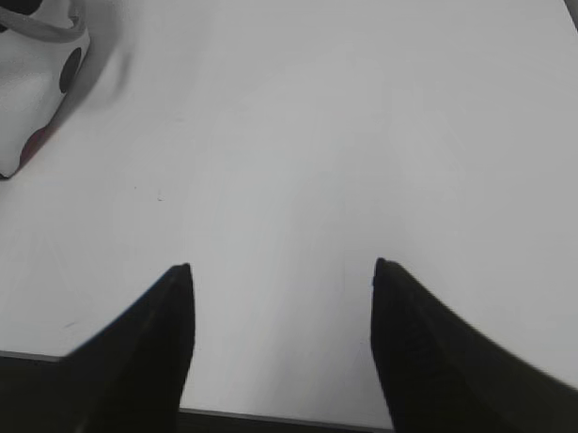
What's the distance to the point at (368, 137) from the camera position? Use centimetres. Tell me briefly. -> That's 44.5 centimeters.
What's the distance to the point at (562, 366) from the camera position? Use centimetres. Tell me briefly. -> That's 33.1 centimeters.
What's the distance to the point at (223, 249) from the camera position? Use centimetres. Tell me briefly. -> That's 38.2 centimeters.
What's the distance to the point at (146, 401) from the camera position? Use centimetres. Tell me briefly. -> That's 8.3 centimeters.
